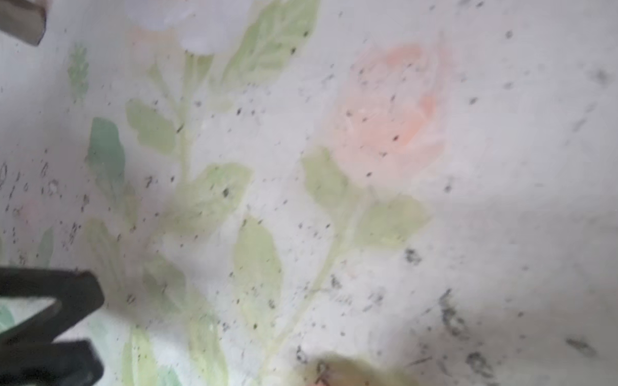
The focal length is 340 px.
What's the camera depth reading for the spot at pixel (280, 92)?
From where the picture was taken, the spot at pixel (280, 92) is about 5.9in away.
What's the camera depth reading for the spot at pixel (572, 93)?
From where the picture was taken, the spot at pixel (572, 93) is about 3.8in away.
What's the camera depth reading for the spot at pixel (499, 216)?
From where the picture was taken, the spot at pixel (499, 216) is about 4.0in away.
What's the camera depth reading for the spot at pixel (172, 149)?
From where the picture was taken, the spot at pixel (172, 149) is about 7.0in away.
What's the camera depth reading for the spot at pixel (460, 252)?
From where the picture was taken, the spot at pixel (460, 252) is about 4.1in away.
